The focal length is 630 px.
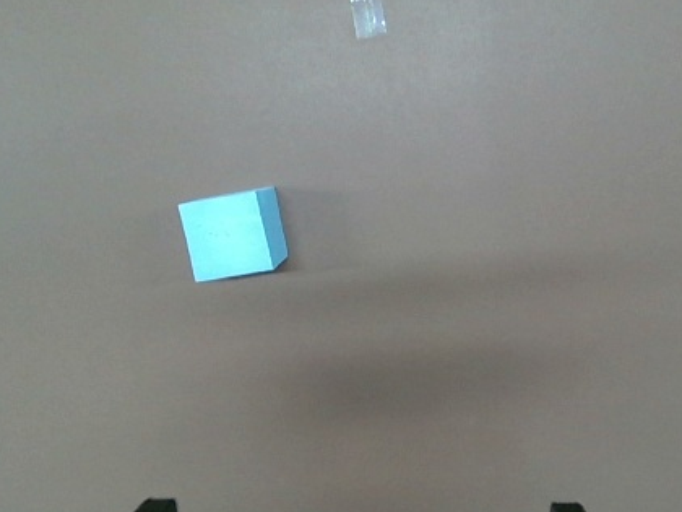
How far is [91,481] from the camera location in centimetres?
59.8

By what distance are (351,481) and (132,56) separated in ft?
1.336

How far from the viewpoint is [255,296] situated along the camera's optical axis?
548 mm

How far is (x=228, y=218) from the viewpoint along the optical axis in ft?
1.543

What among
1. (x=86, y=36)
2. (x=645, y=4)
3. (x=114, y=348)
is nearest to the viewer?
(x=645, y=4)

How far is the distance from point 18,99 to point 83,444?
0.995 ft

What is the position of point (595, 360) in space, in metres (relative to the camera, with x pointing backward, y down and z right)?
(-0.526, 0.091, 0.221)

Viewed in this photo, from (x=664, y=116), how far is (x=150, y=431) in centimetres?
51.9

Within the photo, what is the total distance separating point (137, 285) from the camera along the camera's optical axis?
1.830 feet

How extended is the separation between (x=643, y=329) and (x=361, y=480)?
28.6 centimetres

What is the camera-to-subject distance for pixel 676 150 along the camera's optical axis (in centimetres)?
48.7

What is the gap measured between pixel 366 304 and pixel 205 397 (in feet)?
0.551

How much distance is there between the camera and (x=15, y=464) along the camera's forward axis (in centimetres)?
60.3

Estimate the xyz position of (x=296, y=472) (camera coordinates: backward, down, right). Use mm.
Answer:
(-575, 198, -40)

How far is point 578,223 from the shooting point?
0.506 m

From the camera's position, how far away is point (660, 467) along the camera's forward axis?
0.537m

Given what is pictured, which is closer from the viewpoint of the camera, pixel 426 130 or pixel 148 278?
pixel 426 130

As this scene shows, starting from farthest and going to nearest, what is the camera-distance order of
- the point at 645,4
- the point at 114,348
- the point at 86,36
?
the point at 114,348 > the point at 86,36 > the point at 645,4

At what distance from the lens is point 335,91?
509mm

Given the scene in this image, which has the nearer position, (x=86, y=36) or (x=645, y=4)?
(x=645, y=4)

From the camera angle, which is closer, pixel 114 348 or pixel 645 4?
pixel 645 4

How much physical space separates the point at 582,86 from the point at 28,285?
493 mm

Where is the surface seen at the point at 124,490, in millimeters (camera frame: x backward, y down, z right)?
(-596, 217, -199)
